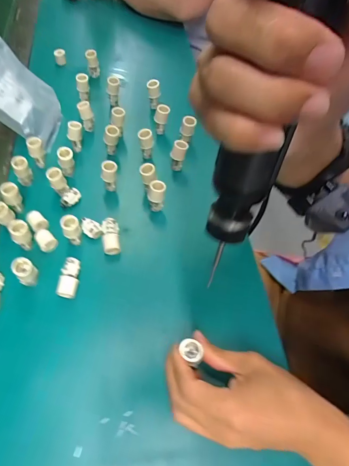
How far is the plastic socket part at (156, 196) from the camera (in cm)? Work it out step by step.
Opposite edges: (159, 180), (153, 211)
True size: about 4.0 cm
Size in pixels = sqrt((159 - 153)^2 + (211 - 180)^2) = 32 px
Focal length: about 300 px
Depth = focal length * true size / size in pixels = 300 * 4.0 / 32 = 37.5 cm
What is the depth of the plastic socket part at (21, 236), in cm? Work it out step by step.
Opposite edges: (14, 219), (28, 250)
True size: about 3.9 cm
Size in pixels = sqrt((28 - 14)^2 + (250 - 219)^2) = 34 px
Depth = focal length * true size / size in pixels = 300 * 3.9 / 34 = 34.4 cm
